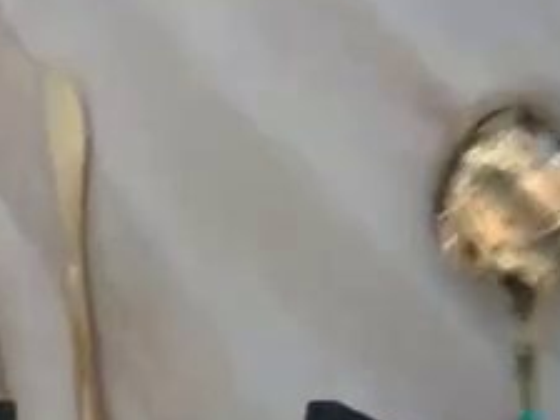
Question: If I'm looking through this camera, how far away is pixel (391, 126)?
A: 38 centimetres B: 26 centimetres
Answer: B

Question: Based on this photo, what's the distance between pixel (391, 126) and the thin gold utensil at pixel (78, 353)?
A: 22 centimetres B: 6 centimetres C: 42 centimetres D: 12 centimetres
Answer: D

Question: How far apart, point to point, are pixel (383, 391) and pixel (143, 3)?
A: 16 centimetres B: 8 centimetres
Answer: A

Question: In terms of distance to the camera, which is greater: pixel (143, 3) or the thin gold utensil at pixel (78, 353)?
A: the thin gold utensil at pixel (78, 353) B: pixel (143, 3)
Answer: B

